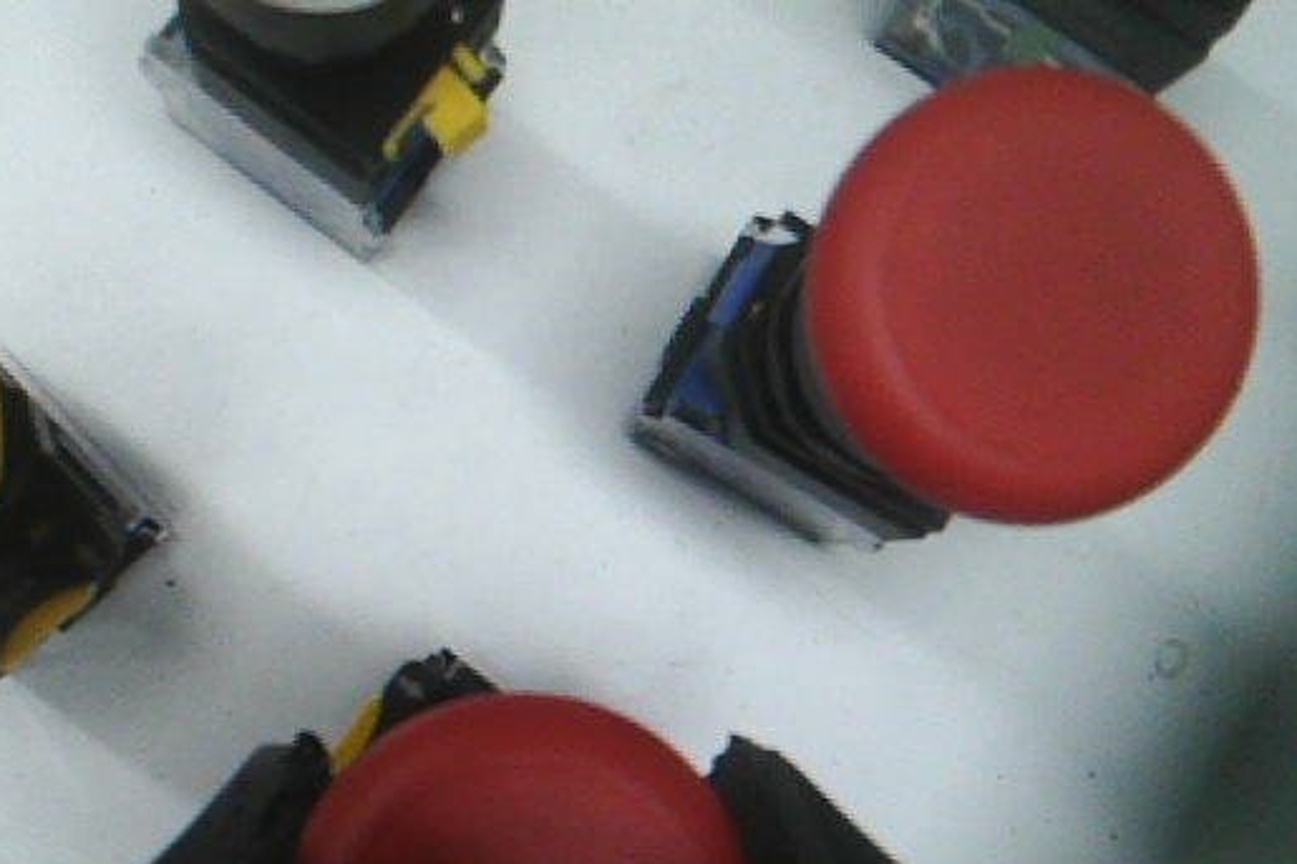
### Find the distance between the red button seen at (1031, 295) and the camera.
About 0.102 m.

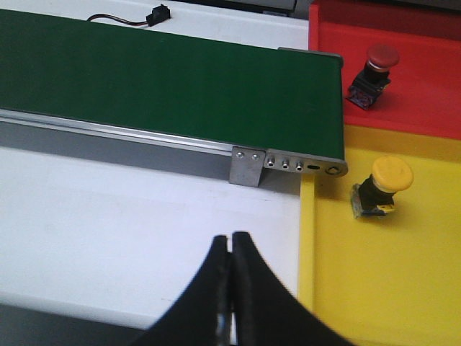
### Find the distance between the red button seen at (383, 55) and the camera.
About 0.417 m.

